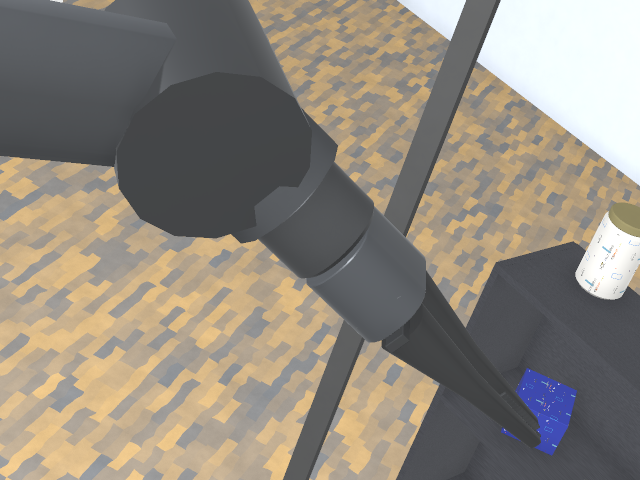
What is the depth value of the spot at <411, 195>? Reply in plain English.
Seen from the camera, the spot at <411, 195> lies at a depth of 1.60 m.
Is it the spot at <11, 41> or the spot at <600, 345> that's closer to the camera? Reply in plain English.
Between the spot at <11, 41> and the spot at <600, 345>, the one closer to the camera is the spot at <11, 41>.
So which is further, the spot at <171, 82> or the spot at <147, 226>? Reply in plain English.
Of the spot at <171, 82> and the spot at <147, 226>, the one farther from the camera is the spot at <147, 226>.
